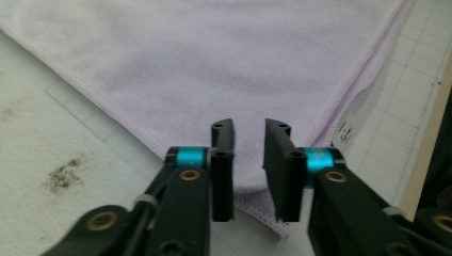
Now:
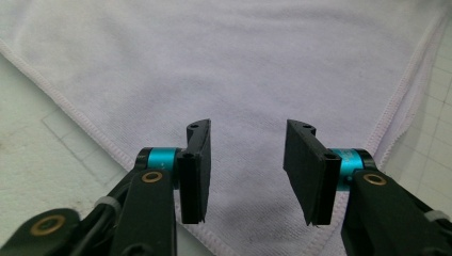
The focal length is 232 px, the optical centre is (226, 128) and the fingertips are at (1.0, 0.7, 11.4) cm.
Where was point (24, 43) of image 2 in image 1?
[23, 22]
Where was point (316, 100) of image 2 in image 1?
[289, 64]
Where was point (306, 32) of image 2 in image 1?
[284, 6]
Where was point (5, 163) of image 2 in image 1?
[17, 126]
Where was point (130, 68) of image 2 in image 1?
[121, 41]
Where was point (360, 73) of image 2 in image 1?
[331, 40]
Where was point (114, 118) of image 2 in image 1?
[109, 85]
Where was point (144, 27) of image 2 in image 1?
[132, 3]
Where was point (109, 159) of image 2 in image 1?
[106, 119]
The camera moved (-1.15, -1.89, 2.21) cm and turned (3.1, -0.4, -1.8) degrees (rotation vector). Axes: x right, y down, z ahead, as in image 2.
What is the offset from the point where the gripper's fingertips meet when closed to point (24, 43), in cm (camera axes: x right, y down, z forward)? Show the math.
Match in image 1: (23, 22)
Lens distortion: small
With the camera's turn undone = (23, 22) rotated by (-3.1, 0.4, 1.8) degrees = (34, 31)
Parallax in y = 31 - 43 = -12 px
Pixels from centre = 31 - 128 = -97 px
Depth = (focal length * move down - pixels from centre * move ahead) / parallax = (232 * (-1.89) - (-97) * 2.21) / (-12) = (-438.48 - (-214.37)) / (-12) = -224.11 / (-12) = 18.7 cm
Right of the camera = (x - centre x) * depth / focal length = (24 - 226) * 18.7 / 232 = -16.3 cm
Down from the camera = (y - centre y) * depth / focal length = (43 - 128) * 18.7 / 232 = -6.9 cm
From the fingertips = (right, down, depth) - fingertips = (-16.3, -6.9, 18.7) - (1.0, 0.7, 11.4) = (-17.3, -7.6, 7.3) cm
Is that point where the fingertips would close? no
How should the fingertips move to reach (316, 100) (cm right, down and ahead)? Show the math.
Match in image 1: (289, 64)
Lens distortion: small
With the camera's turn undone = (289, 64) rotated by (-3.1, 0.4, 1.8) degrees = (292, 79)
Parallax in x = 292 - 316 = -24 px
Pixels from centre = 292 - 226 = 66 px
Depth = (focal length * move right - pixels from centre * move ahead) / parallax = (232 * (-1.15) - 66 * 2.21) / (-24) = (-266.8 - 145.86) / (-24) = -412.66 / (-24) = 17.2 cm
Right of the camera = (x - centre x) * depth / focal length = (316 - 226) * 17.2 / 232 = 6.7 cm
Down from the camera = (y - centre y) * depth / focal length = (100 - 128) * 17.2 / 232 = -2.1 cm
From the fingertips = (right, down, depth) - fingertips = (6.7, -2.1, 17.2) - (1.0, 0.7, 11.4) = (5.7, -2.8, 5.8) cm
Is that point where the fingertips would close? no
